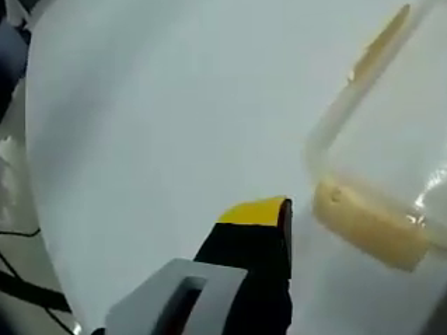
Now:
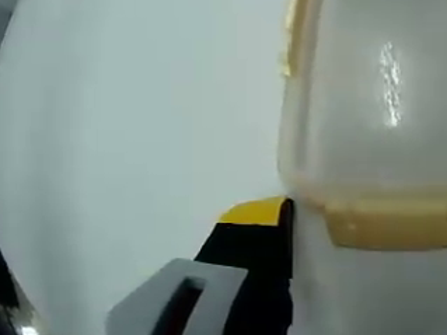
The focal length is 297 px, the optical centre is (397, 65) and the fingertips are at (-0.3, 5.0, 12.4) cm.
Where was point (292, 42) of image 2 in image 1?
[365, 57]
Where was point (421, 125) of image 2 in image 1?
[427, 163]
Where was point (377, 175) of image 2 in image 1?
[374, 177]
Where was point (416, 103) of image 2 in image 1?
[434, 146]
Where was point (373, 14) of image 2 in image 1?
[438, 68]
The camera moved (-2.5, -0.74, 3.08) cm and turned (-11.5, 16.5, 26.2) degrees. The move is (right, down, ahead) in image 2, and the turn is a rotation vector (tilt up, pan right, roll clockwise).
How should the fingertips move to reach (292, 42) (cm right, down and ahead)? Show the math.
In image 1: (365, 57)
Lens distortion: too large to triangulate
Depth ≈ 15.2 cm
Right of the camera ≈ -5.6 cm
Down from the camera ≈ -1.2 cm
Offset = (right, down, depth) − fingertips = (-5.6, -1.2, 15.2) − (-0.3, 5.0, 12.4) = (-5.3, -6.2, 2.8) cm
Would the fingertips close on that exact spot? no
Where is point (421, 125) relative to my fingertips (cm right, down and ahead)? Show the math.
In image 1: (427, 163)
Lens distortion: small
Corrected for the turn = (427, 163) rotated by (11.5, -16.5, -26.2) degrees = (370, 98)
Shift in x = 370 − 421 = -51 px
Pixels from centre = 370 − 397 = -27 px
Depth = (focal length × move right − pixels from centre × move ahead) / shift = (297 × (-2.5) − (-27) × 3.08) / (-51) = (-742.5 − (-83.16)) / (-51) = -659.34 / (-51) = 12.9 cm
Right of the camera = (x − centre x) × depth / focal length = (421 − 397) × 12.9 / 297 = 1.0 cm
Down from the camera = (y − centre y) × depth / focal length = (125 − 65) × 12.9 / 297 = 2.6 cm
Offset = (right, down, depth) − fingertips = (1.0, 2.6, 12.9) − (-0.3, 5.0, 12.4) = (1.3, -2.4, 0.5) cm
Would the fingertips close on that exact spot? no
